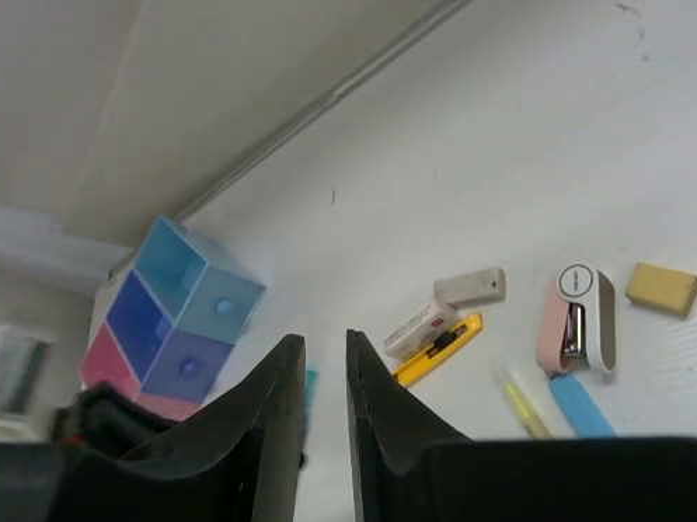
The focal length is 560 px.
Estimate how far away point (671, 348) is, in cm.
30.9
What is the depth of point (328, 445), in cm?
46.0
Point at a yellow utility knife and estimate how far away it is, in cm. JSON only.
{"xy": [431, 357], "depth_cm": 41.2}
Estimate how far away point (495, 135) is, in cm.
44.5
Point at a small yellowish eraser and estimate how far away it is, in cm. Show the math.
Pixel: (661, 289)
Edges: (657, 308), (669, 269)
Span in pixels = √((669 - 657)² + (308 - 269)²) = 41 px
Actual span ≈ 2.3 cm
Depth = focal length × actual span / span in pixels = 560 × 2.3 / 41 = 31.4 cm
